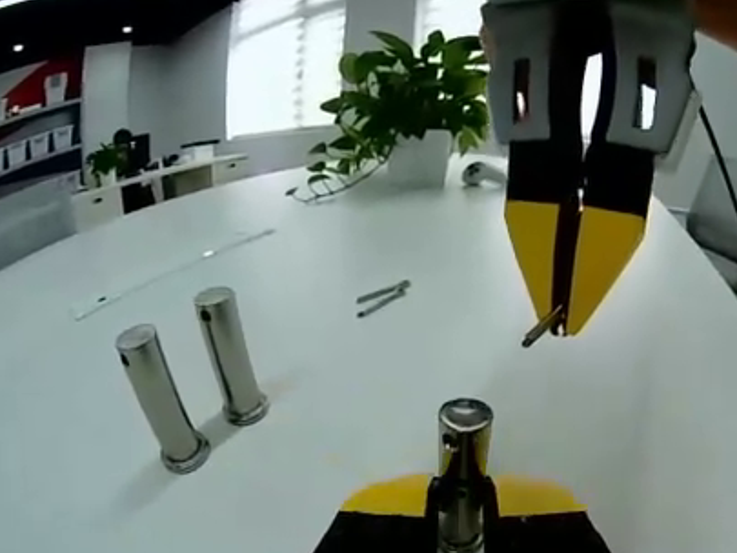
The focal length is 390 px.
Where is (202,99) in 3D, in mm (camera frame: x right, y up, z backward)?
(-2067, 2088, -3939)

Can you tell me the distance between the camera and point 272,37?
10.327 feet

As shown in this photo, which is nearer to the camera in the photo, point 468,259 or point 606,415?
point 606,415

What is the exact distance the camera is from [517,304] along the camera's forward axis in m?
0.276

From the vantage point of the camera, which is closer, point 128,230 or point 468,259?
point 468,259

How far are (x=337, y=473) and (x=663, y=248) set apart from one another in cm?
50.3

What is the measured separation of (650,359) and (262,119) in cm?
385.5

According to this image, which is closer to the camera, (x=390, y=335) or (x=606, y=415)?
(x=606, y=415)

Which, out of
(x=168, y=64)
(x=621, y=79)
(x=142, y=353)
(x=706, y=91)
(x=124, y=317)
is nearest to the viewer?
(x=621, y=79)

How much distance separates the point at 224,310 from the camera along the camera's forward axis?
0.160 m

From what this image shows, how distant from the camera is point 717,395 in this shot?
0.477ft

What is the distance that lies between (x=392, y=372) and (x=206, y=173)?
3213 mm

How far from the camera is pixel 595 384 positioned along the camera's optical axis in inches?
7.02

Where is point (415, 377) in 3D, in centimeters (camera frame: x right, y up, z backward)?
(2.5, -5.5, -20.3)

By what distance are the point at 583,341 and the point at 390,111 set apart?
2.021 ft

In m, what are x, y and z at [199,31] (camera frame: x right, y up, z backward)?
(-2.297, 3.022, -3.766)

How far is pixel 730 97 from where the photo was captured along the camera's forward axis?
121.6 cm

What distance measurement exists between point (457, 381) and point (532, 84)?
151mm

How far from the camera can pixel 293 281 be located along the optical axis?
343 mm

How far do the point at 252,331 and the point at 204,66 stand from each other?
4.785 meters

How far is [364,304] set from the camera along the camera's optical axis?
292 millimetres

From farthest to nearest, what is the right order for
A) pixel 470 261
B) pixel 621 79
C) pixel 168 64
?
1. pixel 168 64
2. pixel 470 261
3. pixel 621 79

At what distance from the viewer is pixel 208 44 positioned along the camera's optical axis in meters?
3.692
